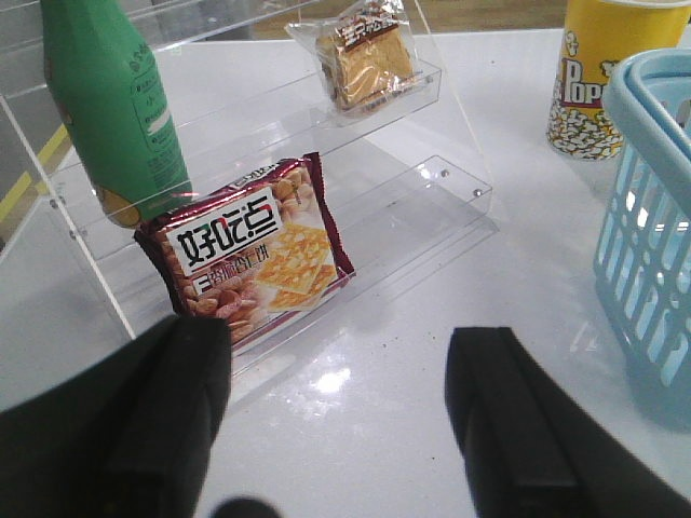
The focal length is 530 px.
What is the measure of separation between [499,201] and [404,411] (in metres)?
0.263

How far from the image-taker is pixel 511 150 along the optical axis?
0.617 m

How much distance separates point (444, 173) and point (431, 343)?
0.207 m

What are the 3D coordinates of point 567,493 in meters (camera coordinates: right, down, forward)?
(0.029, 0.034, 0.070)

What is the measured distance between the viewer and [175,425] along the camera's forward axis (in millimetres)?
79

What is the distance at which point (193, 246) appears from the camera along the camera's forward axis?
35.8cm

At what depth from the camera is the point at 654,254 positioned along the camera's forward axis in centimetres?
34.5

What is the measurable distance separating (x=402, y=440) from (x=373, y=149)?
0.361 m

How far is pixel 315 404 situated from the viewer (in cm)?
38.9

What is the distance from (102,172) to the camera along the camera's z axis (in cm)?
35.1

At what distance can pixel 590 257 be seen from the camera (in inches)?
19.16

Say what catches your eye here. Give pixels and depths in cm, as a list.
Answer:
- bread (369, 60): 46.1 cm

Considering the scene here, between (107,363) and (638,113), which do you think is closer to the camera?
(107,363)

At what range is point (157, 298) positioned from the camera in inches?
18.56

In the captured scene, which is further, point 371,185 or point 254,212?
point 371,185

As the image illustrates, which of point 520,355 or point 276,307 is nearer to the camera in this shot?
point 520,355

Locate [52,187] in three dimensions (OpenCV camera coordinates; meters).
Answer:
(-0.186, -0.030, 0.338)

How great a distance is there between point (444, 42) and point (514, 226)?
434 mm
